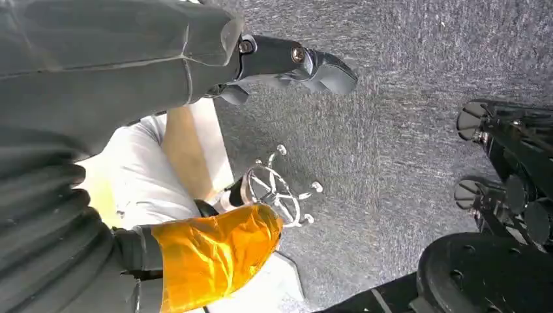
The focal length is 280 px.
(1) From the camera's point of view, is the carpet at (391, 131) more than 120 centimeters away?
Solution: no
(2) From the camera's point of view, is the surface at (506, 65) more than 100 centimeters away?
Solution: no
(3) From the camera's point of view, is the surface at (334, 253) more than 86 centimeters away?
Solution: yes
